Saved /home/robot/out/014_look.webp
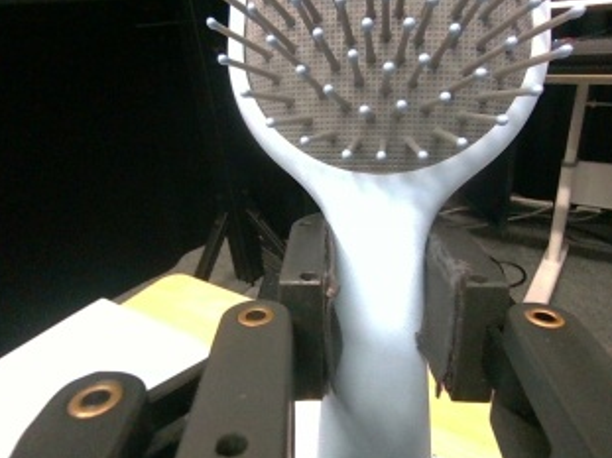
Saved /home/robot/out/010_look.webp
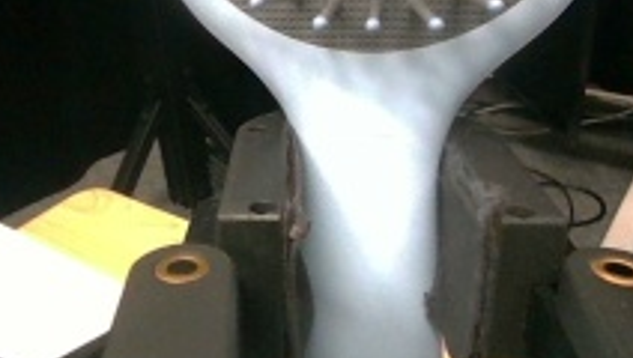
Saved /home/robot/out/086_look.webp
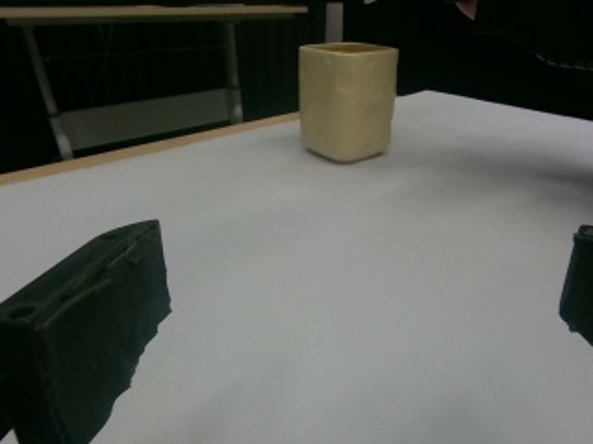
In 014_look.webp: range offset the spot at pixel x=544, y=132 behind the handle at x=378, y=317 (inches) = 60.3
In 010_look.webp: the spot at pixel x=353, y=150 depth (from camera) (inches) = 3.5
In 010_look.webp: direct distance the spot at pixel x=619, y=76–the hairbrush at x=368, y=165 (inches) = 76.8
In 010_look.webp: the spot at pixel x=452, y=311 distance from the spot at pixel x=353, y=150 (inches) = 1.0
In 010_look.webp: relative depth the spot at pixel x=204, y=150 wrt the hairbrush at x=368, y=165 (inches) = 57.5
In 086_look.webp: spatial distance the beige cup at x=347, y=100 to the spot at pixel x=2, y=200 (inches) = 12.7
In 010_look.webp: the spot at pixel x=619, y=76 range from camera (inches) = 71.9
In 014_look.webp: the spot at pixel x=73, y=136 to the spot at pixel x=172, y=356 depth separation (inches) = 26.2
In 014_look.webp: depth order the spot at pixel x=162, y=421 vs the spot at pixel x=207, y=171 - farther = spot at pixel x=207, y=171
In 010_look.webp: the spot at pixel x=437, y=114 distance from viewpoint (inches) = 3.5
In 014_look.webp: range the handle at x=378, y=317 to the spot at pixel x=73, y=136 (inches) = 45.8
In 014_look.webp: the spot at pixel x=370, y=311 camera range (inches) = 3.5
